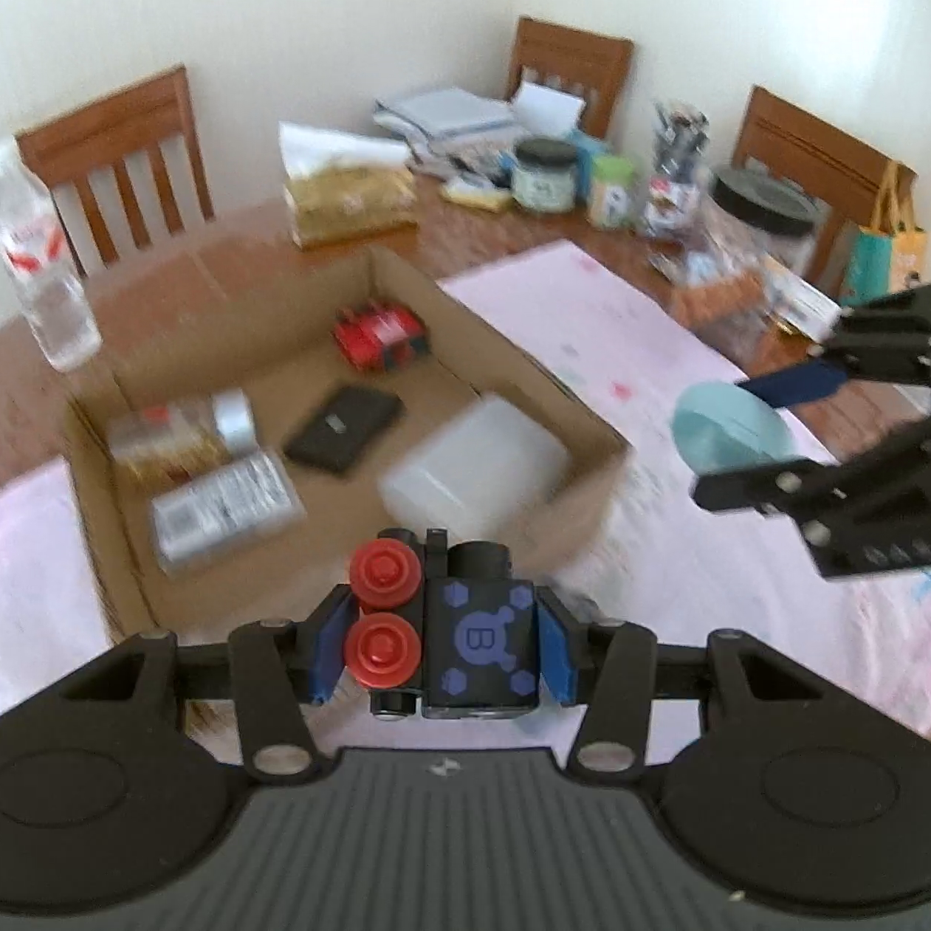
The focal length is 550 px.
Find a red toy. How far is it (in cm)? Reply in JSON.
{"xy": [381, 334], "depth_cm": 36.3}
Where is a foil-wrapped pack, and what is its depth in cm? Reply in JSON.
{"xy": [222, 511], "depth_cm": 29.0}
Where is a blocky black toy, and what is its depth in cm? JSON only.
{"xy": [484, 636], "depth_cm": 13.3}
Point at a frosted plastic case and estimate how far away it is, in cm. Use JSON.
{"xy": [473, 466], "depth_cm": 27.5}
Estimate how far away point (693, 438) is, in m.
0.204
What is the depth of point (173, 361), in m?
0.334
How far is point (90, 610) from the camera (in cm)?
27.7
